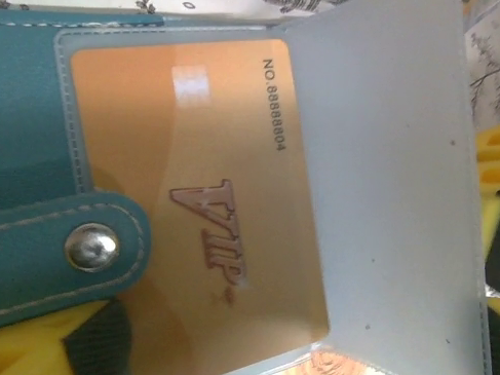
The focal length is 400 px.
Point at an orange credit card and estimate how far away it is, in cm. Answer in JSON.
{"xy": [192, 124], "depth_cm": 9.9}
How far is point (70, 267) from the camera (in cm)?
7.7
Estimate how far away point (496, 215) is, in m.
0.122
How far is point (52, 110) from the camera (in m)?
0.086
